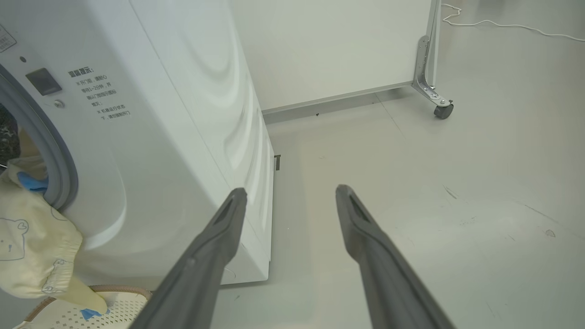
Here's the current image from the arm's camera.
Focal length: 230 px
Prompt: So how far away from us is the white washing machine at x=173, y=114 in this picture? (in cm)
Response: 22.4 centimeters

Prompt: So how far away from us is the grey floor at x=457, y=206 in this picture? (in cm)
Response: 49.5 centimeters

Prompt: So how far away from us is the spot at pixel x=262, y=122 in this picture? (in cm)
Response: 62.1 centimeters

Prompt: So how far away from us is the spot at pixel x=195, y=216 in this picture? (in cm)
Response: 29.5 centimeters

Prompt: So how far away from us is the spot at pixel x=112, y=304 in this picture? (in cm)
Response: 41.5 centimeters

Prompt: So how far away from us is the spot at pixel x=478, y=233 in this picture? (in cm)
Response: 44.2 centimeters

